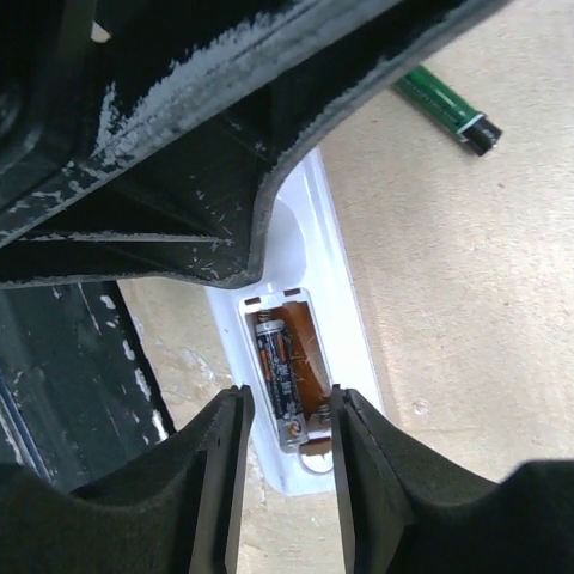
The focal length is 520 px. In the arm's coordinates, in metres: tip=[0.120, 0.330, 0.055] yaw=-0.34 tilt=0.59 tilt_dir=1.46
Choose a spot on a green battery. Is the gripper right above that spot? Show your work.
Green battery: at (433, 96)
Spot straight below the gripper: (301, 356)
Gap right in the picture ≈ 0.039 m
Gap up in the picture ≈ 0.082 m
Picture right, in the arm's axes = (cos(yaw), sin(yaw)) = (cos(-0.34), sin(-0.34)) = (0.943, -0.333)
Picture up, in the arm's axes = (-sin(yaw), cos(yaw)) = (0.333, 0.943)
Move = gap right × picture right + gap up × picture up = 0.039 × (0.943, -0.333) + 0.082 × (0.333, 0.943) = (0.064, 0.064) m
Goal = tip + move = (0.120, 0.330) + (0.064, 0.064) = (0.184, 0.394) m
Length of the move = √(0.064² + 0.064²) = 0.091 m
Lined up (within 0.02 m)? 0.091 ≥ 0.02, so no
